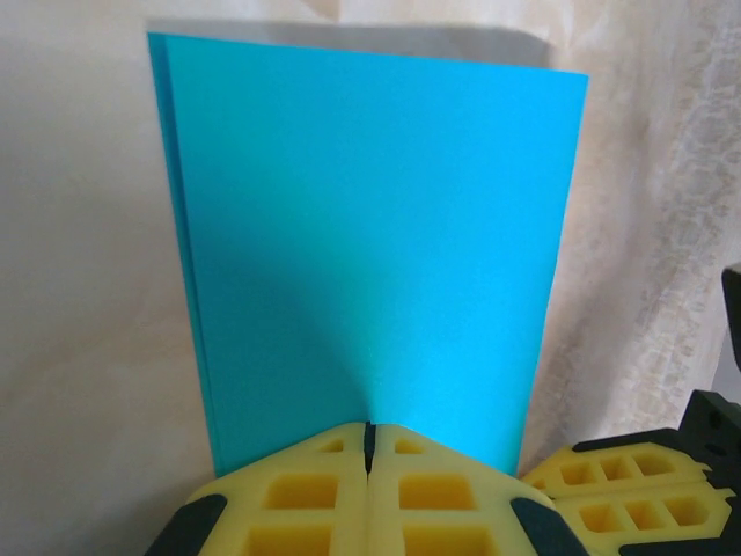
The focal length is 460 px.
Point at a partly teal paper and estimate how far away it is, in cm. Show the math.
Pixel: (368, 202)
Endpoints: (336, 424), (369, 55)
Span in the image = sqrt((369 - 336)^2 + (424 - 55)^2) = 370 px
Real span: about 5.8 cm
Distance from the camera = focal length * real span / span in the image = 460 * 5.8 / 370 = 7.2 cm
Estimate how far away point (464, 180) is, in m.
0.079
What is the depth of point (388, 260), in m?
0.074
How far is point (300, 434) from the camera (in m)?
0.075
